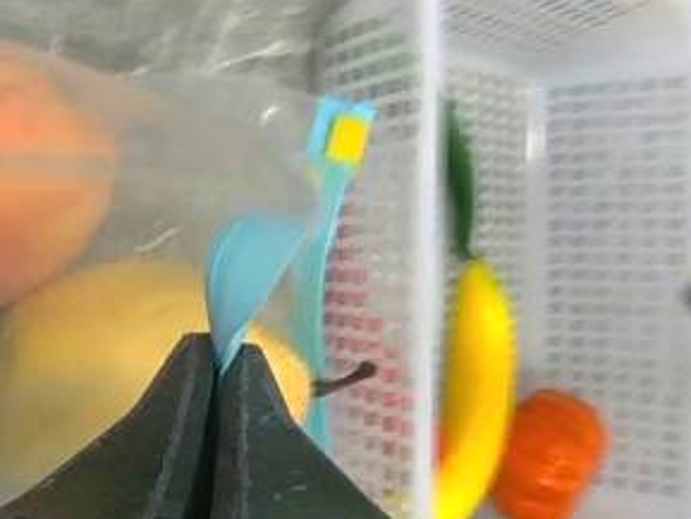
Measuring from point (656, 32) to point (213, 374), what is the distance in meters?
0.49

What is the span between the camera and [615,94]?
1.902 ft

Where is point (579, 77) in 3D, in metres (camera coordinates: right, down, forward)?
(0.144, -0.113, 0.591)

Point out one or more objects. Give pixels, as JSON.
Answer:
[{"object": "teal zipper", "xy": [264, 252]}]

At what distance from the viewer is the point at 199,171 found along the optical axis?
16.06 inches

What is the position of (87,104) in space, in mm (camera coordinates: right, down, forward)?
(-106, -64, 375)

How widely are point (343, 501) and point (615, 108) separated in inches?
20.97

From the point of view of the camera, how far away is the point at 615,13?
0.54 m

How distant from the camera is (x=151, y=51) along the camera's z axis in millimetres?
408

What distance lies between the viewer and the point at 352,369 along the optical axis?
1.378ft

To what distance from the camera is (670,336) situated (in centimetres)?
56.5

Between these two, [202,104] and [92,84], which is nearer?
[92,84]

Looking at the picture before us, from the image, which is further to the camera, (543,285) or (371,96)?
(543,285)

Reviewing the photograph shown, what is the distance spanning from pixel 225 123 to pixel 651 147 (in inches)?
10.76

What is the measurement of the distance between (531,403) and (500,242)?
0.10 metres

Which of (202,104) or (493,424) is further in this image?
(493,424)

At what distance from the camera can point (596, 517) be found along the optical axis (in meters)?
0.58

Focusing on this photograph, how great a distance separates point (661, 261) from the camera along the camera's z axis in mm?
567
